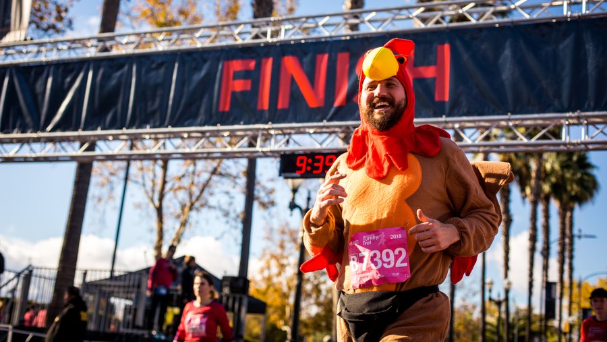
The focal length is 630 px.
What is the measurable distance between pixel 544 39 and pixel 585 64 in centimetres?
63

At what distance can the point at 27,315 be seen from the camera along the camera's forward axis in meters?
13.8

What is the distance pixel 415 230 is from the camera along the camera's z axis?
8.14ft

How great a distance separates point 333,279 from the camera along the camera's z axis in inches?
120

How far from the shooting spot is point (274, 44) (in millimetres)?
9664

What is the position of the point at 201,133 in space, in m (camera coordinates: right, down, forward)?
(-1.62, -0.60, 10.02)

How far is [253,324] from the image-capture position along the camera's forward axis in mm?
47938

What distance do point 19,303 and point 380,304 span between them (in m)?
11.8

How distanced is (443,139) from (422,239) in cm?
65

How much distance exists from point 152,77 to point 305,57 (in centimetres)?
261

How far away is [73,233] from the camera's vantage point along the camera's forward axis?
1311cm

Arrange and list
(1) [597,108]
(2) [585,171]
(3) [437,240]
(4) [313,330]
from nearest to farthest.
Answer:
(3) [437,240], (1) [597,108], (2) [585,171], (4) [313,330]

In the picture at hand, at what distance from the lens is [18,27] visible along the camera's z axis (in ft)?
37.3

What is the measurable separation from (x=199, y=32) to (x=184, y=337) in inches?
227

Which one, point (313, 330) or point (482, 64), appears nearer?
point (482, 64)

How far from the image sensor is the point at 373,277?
2.65 m

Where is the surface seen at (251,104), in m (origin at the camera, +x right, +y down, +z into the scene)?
(-0.79, -1.01, 9.55)

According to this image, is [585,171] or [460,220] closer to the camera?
[460,220]

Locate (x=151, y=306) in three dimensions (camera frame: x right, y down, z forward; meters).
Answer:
(-2.94, 2.62, 12.26)

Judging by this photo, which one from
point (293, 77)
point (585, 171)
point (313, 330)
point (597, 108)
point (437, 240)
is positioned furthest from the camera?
point (313, 330)

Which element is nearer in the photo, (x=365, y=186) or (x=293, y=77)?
(x=365, y=186)

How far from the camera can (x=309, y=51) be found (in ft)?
31.2

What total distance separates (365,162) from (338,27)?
22.5 feet
